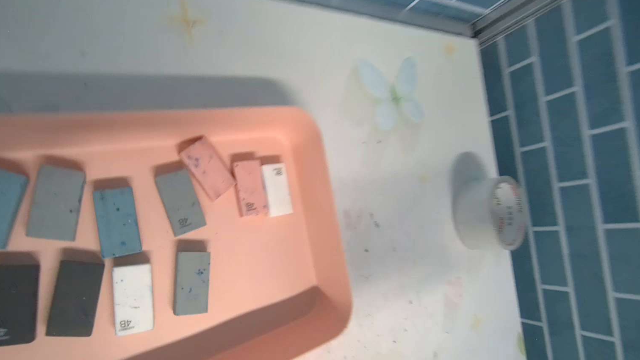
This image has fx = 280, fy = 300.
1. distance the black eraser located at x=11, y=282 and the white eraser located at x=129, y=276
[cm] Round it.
Approximately 6 centimetres.
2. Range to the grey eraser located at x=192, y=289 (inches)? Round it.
Approximately 8 inches.
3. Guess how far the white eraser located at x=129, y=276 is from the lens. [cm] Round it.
The depth is 20 centimetres.
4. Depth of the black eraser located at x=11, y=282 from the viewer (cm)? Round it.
It's about 17 centimetres away.
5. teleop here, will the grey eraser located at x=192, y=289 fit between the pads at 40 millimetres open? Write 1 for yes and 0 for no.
1
